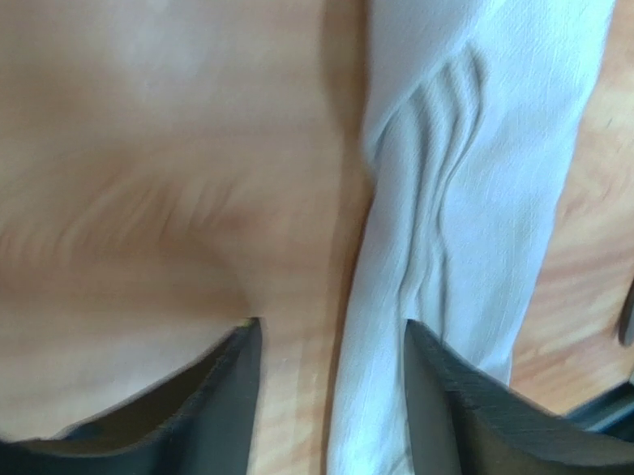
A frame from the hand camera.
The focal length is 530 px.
<question>Do you need to move left to be aligned with the cloth located at column 487, row 35?</question>
<answer>no</answer>
<question>How far away along the pointing direction is the cloth located at column 487, row 35 from the gripper fingertips? Answer in m.</question>
<answer>Roughly 0.05 metres ahead of the tips.</answer>
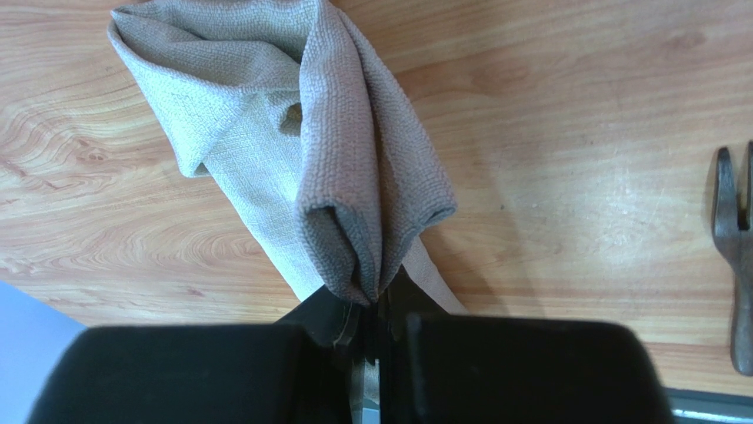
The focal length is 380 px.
<question>Do you need to move left to be aligned with the cloth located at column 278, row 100?</question>
<answer>yes</answer>
<question>How far away along the pointing direction is the cloth from the gripper fingertips? Answer in m.</question>
<answer>Roughly 0.04 metres ahead of the tips.</answer>
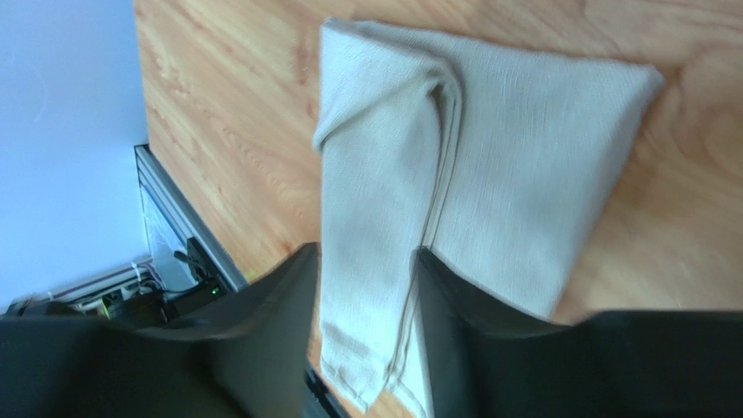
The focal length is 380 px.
<question>Do you need to move left to be aligned with the cloth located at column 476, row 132?</question>
<answer>no</answer>
<question>How far away along the pointing direction is the cloth from the gripper fingertips? Answer in m.</question>
<answer>Roughly 0.06 metres ahead of the tips.</answer>
